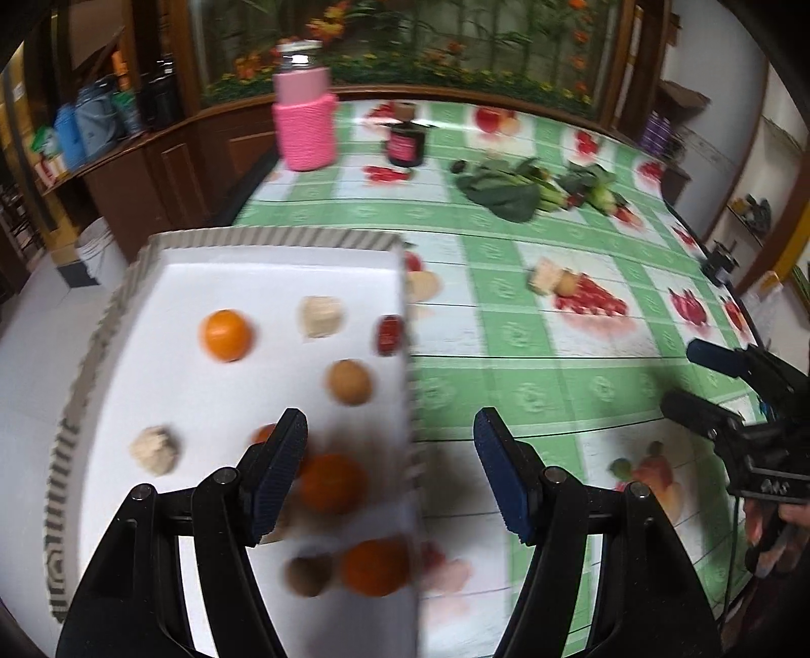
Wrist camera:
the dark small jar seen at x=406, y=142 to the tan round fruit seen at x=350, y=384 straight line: 34 cm.
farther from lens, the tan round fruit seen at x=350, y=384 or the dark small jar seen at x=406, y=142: The dark small jar.
